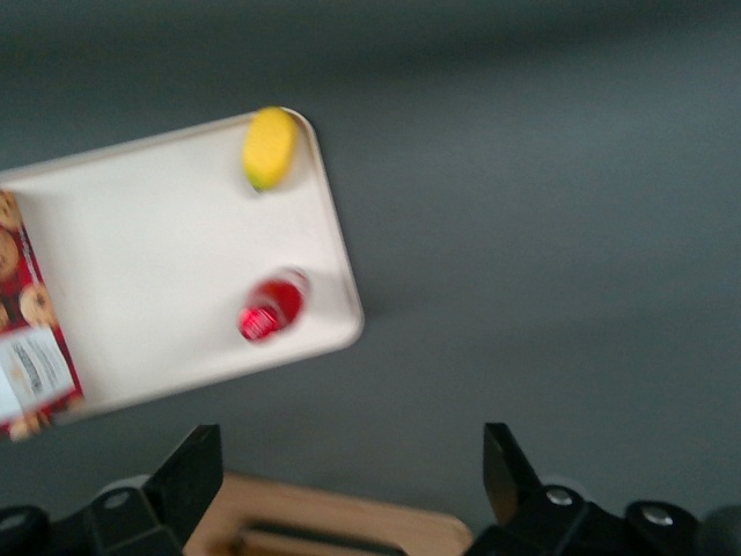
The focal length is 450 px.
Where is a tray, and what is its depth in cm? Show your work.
Pixel: (163, 279)
Endpoints: (51, 292), (336, 217)
Size in pixels = √((336 - 51)² + (292 - 217)²) = 295 px
Actual size ≈ 31.8 cm
Depth = focal length · actual size / size in pixels = 450 · 31.8 / 295 = 48.5 cm
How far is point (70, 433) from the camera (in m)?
0.497
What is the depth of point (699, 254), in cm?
54.4
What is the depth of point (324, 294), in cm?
50.6
